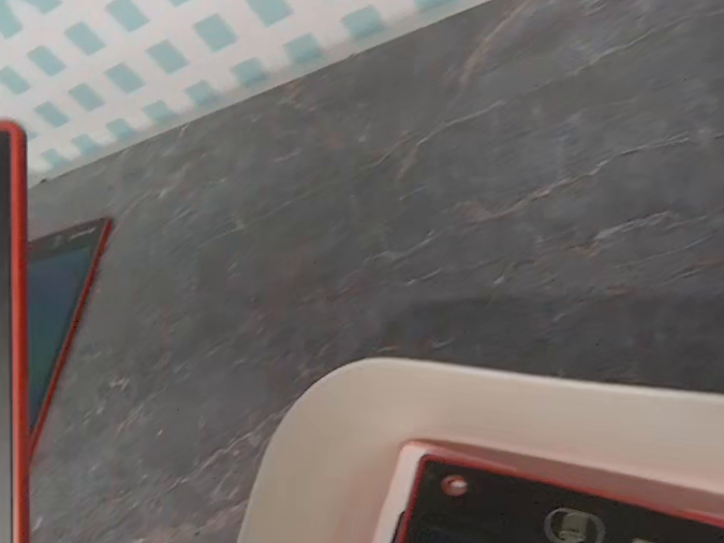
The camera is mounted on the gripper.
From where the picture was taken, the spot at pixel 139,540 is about 43.2 centimeters away.
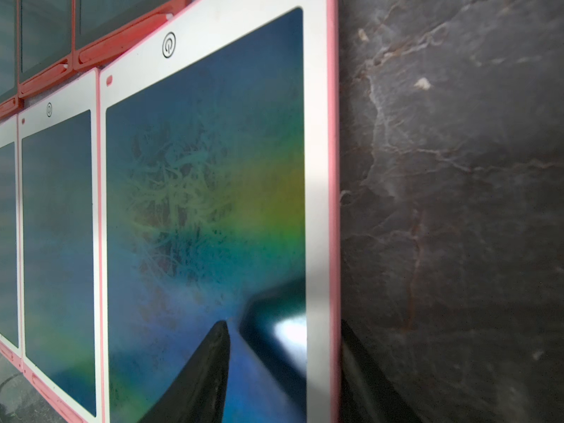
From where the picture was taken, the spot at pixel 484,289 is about 7.5 centimeters away.
